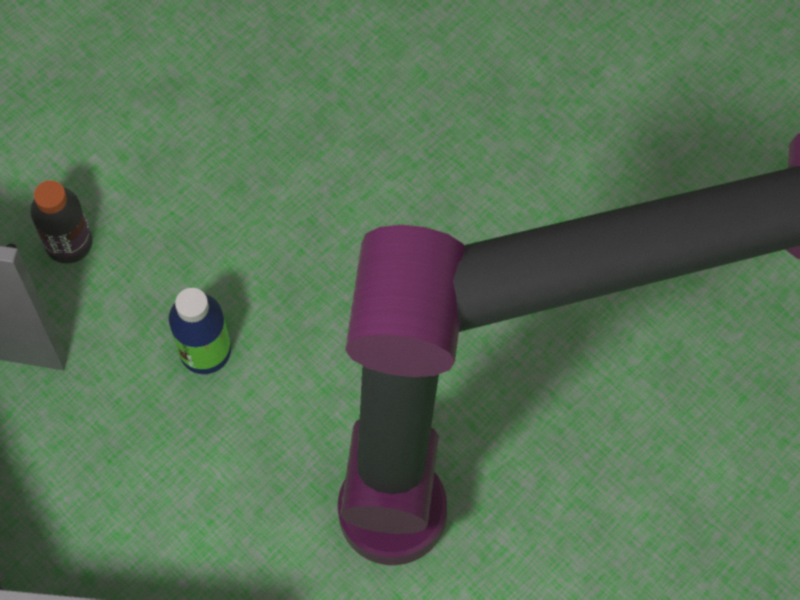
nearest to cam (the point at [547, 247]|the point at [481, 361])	the point at [547, 247]
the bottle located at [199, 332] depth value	1.9m
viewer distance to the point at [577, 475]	2.0m
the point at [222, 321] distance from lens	2.0m
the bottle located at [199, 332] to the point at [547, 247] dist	0.5m
